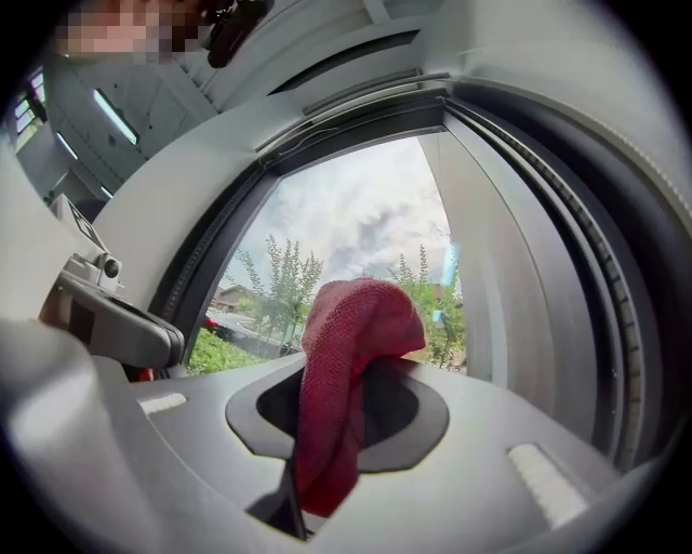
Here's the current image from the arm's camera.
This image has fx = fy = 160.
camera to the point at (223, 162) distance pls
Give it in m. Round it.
0.43 m.

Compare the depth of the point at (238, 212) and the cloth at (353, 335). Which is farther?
Looks like the point at (238, 212).

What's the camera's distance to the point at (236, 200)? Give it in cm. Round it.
The depth is 46 cm.

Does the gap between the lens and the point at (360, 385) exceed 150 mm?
no

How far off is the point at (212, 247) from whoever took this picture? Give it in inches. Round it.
I'd say 16 in.

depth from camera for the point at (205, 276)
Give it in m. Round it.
The point at (205, 276) sits about 0.38 m away.

